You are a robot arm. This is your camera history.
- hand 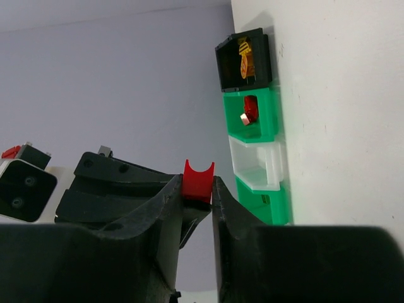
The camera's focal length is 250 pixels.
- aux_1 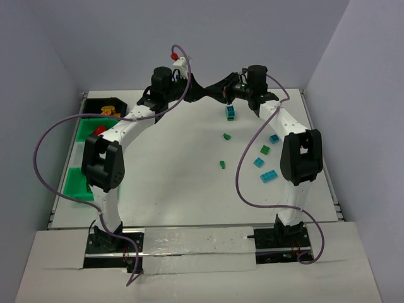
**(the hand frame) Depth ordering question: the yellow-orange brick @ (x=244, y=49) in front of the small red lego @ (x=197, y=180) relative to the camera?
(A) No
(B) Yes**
(A) No

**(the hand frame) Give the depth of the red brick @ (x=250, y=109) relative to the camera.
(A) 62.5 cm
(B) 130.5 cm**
(A) 62.5 cm

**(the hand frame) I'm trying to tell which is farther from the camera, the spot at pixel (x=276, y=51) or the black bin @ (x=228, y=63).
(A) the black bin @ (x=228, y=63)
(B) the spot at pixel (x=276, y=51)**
(A) the black bin @ (x=228, y=63)

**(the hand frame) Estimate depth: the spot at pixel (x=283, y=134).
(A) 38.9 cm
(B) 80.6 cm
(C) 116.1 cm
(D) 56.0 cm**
(D) 56.0 cm

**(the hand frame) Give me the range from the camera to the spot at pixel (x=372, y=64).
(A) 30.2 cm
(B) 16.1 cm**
(A) 30.2 cm

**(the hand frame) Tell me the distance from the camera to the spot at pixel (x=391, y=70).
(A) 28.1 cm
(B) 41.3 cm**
(A) 28.1 cm

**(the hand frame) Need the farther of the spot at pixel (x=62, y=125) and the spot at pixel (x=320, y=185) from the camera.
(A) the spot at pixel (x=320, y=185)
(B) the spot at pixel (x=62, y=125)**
(B) the spot at pixel (x=62, y=125)

